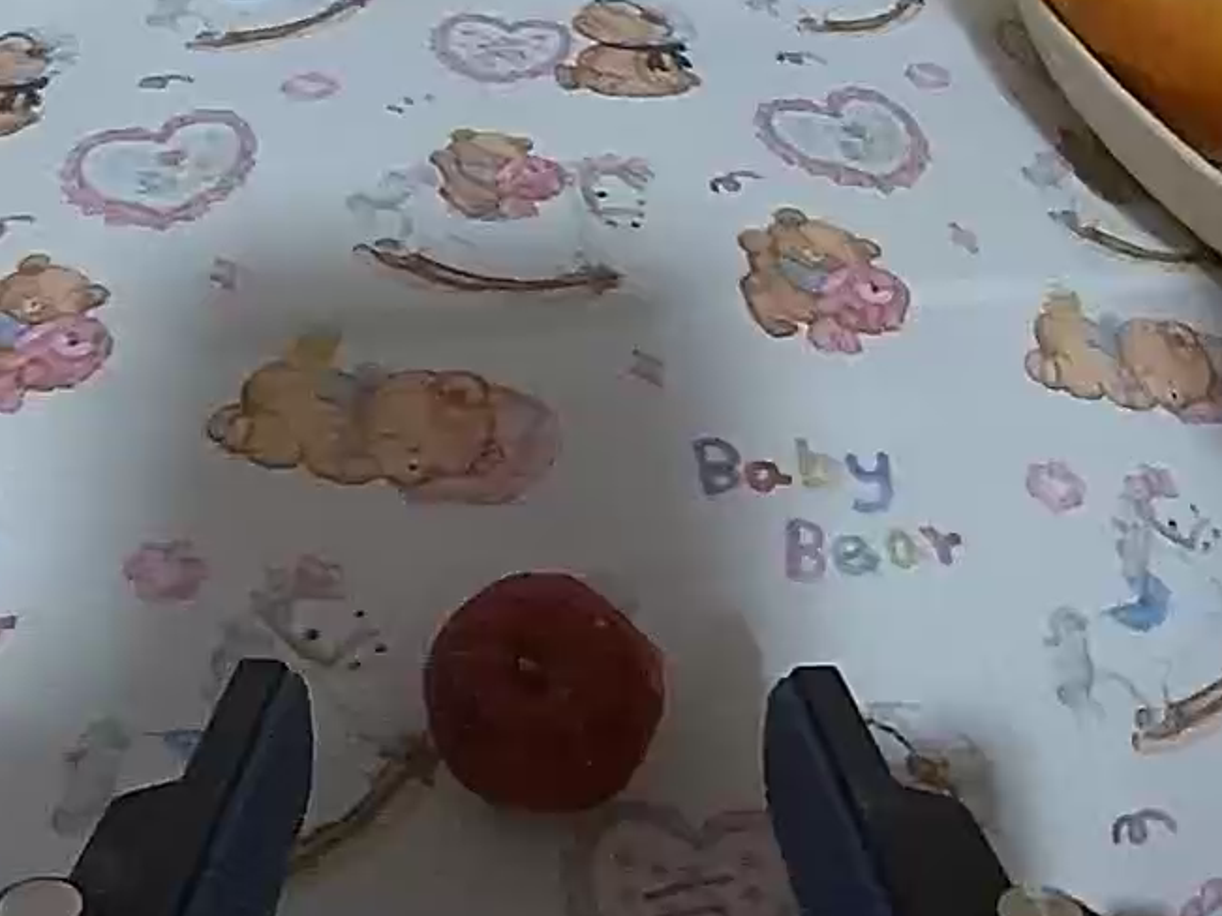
Operator: For someone looking through this camera's viewfinder, is the bowl at (1134, 113) on their right or left?
Robot: right
Operator: Would pulling the bowl at (1134, 113) to the left bring it closer to the centre of the photo?
Robot: yes
